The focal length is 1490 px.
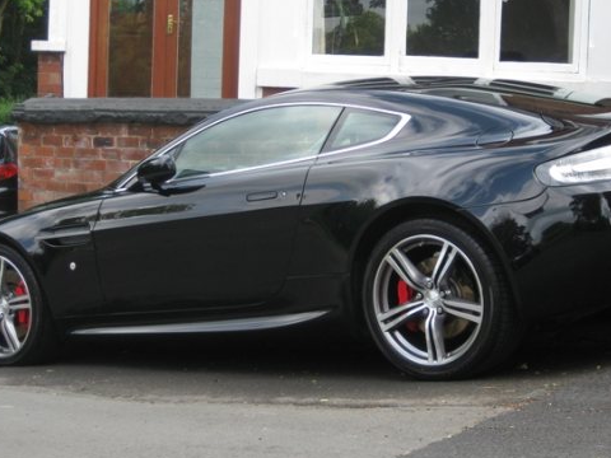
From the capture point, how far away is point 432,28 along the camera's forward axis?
14208 millimetres

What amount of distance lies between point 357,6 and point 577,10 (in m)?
2.09

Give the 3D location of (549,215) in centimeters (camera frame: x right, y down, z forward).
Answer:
(111, -6, 672)

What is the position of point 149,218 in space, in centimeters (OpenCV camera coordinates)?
(-83, -6, 797)

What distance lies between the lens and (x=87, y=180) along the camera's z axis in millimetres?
12840

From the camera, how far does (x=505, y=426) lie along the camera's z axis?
19.7 ft

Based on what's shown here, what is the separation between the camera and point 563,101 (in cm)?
768

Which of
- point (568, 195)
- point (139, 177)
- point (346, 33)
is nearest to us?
point (568, 195)

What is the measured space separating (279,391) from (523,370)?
1204mm

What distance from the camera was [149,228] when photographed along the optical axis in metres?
7.97

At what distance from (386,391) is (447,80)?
6.22 ft

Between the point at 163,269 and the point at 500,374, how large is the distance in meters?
1.92

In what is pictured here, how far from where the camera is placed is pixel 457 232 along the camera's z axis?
6.90 m

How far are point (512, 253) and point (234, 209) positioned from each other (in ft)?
5.23

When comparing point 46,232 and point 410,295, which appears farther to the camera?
point 46,232

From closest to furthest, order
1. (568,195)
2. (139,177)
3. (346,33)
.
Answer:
(568,195) → (139,177) → (346,33)

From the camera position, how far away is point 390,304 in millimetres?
7157

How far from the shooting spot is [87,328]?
8.34 m

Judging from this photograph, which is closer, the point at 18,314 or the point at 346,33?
the point at 18,314

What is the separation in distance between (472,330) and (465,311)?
127 millimetres

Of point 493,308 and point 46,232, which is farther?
point 46,232

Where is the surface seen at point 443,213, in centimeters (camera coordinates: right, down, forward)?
(65, -8, 700)

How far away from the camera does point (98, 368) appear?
8501mm
